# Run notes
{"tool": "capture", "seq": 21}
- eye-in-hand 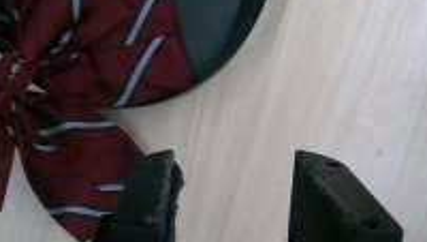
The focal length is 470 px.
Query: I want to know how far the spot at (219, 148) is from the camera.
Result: 25.9cm.
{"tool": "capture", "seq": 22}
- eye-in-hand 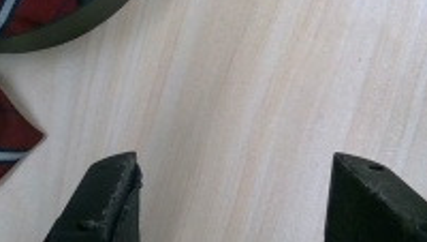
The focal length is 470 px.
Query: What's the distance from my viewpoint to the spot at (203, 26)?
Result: About 20.3cm from the camera.
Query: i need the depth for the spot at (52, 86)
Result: Around 20.2cm.
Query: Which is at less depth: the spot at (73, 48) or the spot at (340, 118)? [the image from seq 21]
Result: The spot at (73, 48), I think.
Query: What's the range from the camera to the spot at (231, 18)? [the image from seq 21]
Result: Maybe 25.3cm.
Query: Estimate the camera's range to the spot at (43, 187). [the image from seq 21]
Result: It's 23.3cm away.
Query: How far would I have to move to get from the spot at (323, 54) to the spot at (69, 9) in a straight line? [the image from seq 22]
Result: Around 10.8cm, point to point.
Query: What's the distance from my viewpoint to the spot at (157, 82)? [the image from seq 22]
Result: About 20.3cm from the camera.
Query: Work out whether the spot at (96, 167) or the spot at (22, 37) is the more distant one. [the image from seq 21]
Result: The spot at (96, 167), I'd say.
